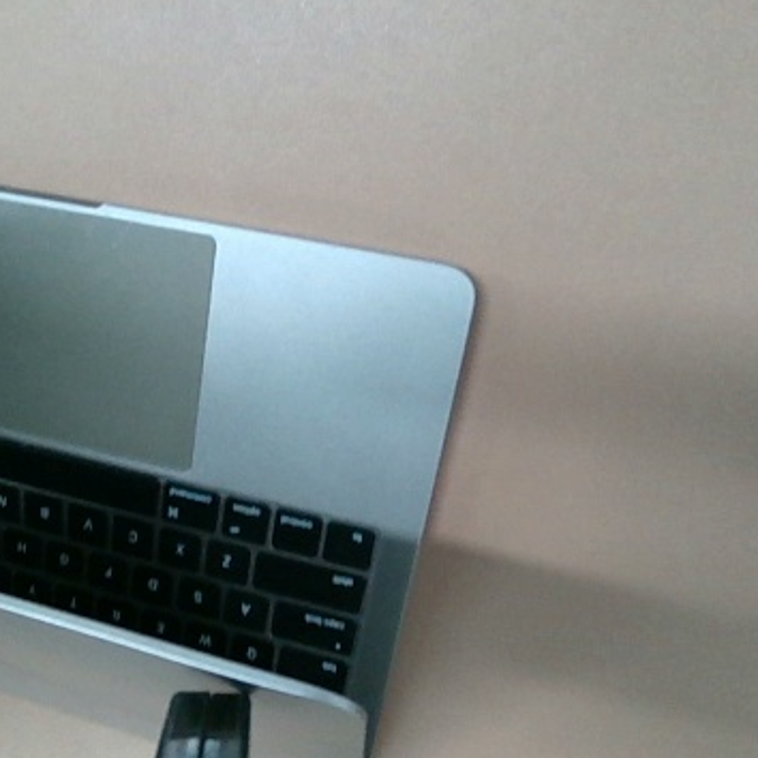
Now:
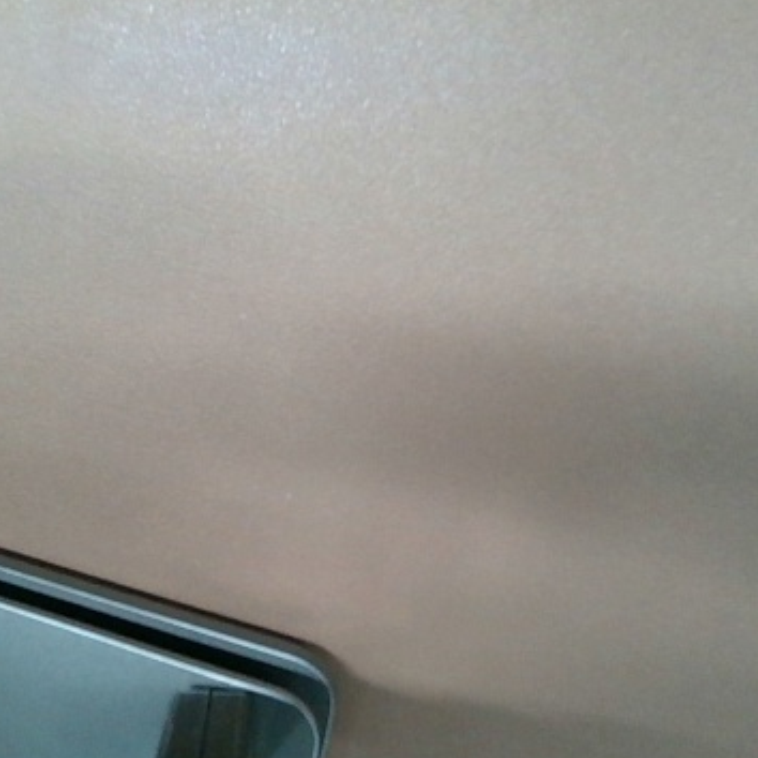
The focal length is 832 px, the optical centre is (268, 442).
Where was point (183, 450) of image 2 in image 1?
[368, 133]
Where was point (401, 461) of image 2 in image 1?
[518, 122]
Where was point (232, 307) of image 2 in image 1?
[404, 25]
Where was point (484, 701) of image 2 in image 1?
[574, 288]
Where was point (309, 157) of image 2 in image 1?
out of view
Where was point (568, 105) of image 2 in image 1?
out of view
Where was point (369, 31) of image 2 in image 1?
out of view
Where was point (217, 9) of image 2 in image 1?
out of view
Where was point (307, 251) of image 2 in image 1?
out of view
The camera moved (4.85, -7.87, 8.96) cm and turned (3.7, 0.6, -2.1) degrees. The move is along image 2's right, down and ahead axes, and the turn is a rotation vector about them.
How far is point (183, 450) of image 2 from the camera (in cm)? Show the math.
Match in image 1: (368, 133)
Lens distortion: small
With the camera's turn undone = (368, 133) rotated by (-3.7, -0.6, 2.1) degrees = (367, 197)
Parallax in y = 197 − 450 = -253 px
Pixels from centre = 197 − 442 = -245 px
Depth = (focal length × move down − pixels from centre × move ahead) / parallax = (832 × (-7.87) − (-245) × 8.96) / (-253) = (-6547.84 − (-2195.2)) / (-253) = -4352.64 / (-253) = 17.2 cm
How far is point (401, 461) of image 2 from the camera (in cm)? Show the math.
Match in image 1: (518, 122)
Lens distortion: small
With the camera's turn undone = (518, 122) rotated by (-3.7, -0.6, 2.1) degrees = (513, 192)
Parallax in y = 192 − 461 = -269 px
Pixels from centre = 192 − 442 = -250 px
Depth = (focal length × move down − pixels from centre × move ahead) / parallax = (832 × (-7.87) − (-250) × 8.96) / (-269) = (-6547.84 − (-2240)) / (-269) = -4307.84 / (-269) = 16.0 cm
